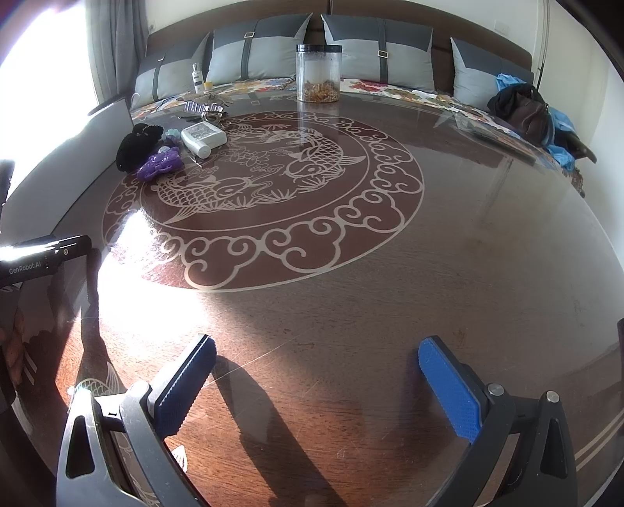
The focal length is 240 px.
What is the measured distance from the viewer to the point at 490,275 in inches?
5.48

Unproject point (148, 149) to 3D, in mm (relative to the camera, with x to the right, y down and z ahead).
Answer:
(-237, -168, 250)

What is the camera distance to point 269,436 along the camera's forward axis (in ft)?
0.286

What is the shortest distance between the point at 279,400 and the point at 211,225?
0.428ft

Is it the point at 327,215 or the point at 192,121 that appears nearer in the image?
the point at 327,215

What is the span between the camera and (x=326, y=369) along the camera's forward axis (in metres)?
0.107

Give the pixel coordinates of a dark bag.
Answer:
(527, 109)

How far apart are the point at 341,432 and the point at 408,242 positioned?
0.407 feet

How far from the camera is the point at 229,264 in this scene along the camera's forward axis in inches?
5.67

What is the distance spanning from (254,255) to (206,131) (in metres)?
0.222

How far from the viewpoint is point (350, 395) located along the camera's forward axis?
0.326 feet

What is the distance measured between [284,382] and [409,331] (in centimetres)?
6.9

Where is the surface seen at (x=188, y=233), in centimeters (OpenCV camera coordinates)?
(-9.5, -2.6, 16.1)

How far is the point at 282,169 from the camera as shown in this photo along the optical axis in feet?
0.687

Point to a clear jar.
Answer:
[318,72]

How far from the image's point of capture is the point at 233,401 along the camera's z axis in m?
0.097

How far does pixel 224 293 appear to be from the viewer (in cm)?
13.2

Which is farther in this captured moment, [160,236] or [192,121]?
[192,121]

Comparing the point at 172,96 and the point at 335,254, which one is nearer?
the point at 335,254
